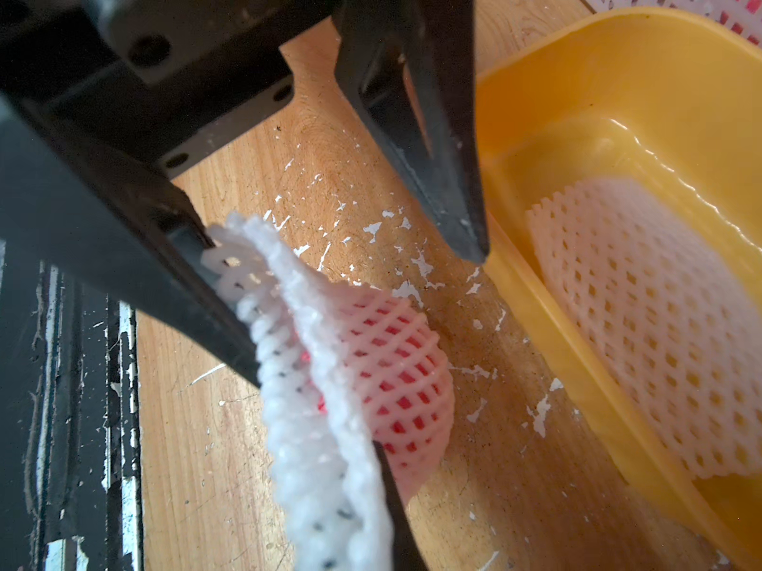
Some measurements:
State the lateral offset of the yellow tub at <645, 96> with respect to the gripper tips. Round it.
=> Right 7 in
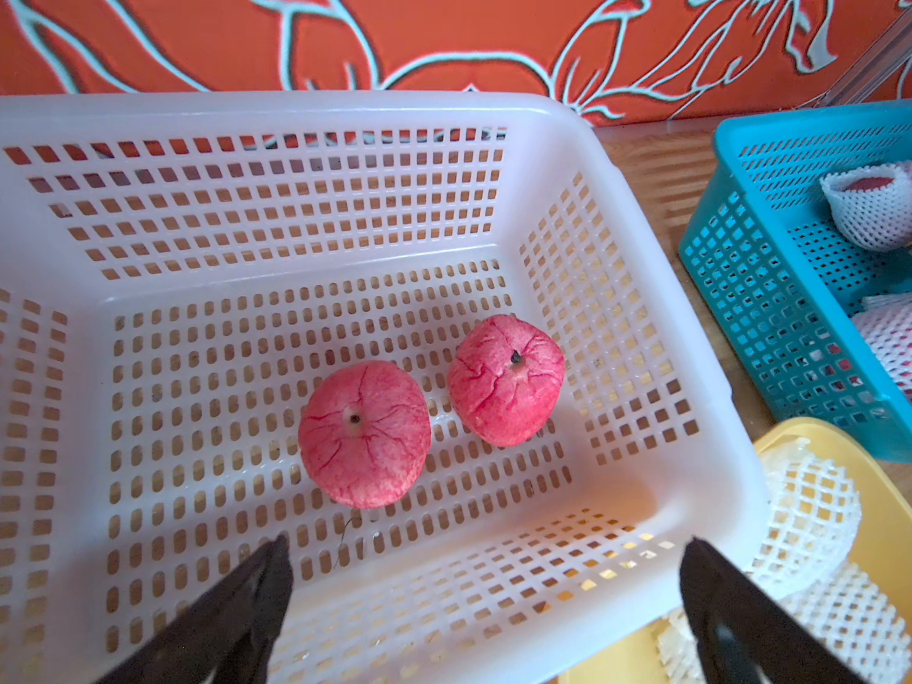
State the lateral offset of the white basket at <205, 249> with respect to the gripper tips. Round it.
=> Left 7 in
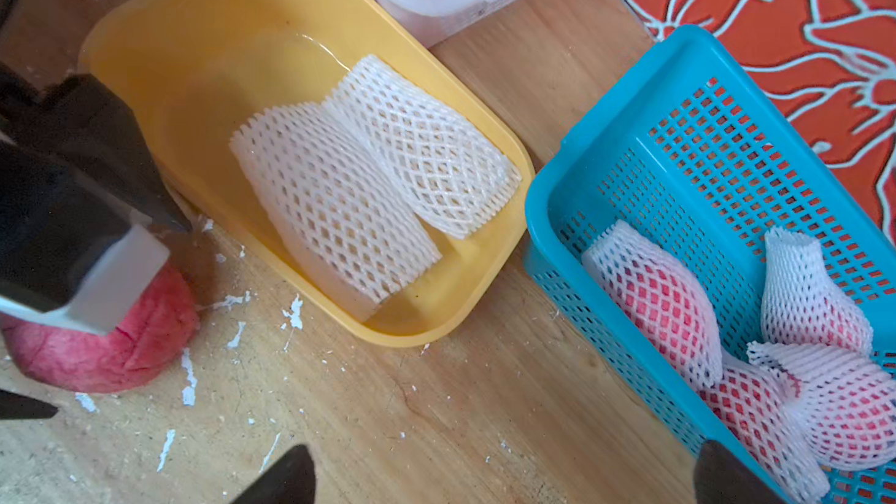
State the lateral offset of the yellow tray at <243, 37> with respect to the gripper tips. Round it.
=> Left 8 in
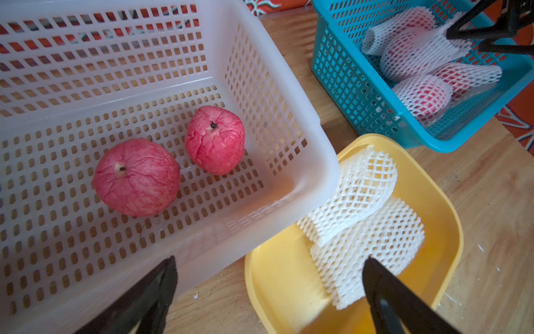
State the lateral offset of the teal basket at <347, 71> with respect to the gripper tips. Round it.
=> Right 4 in
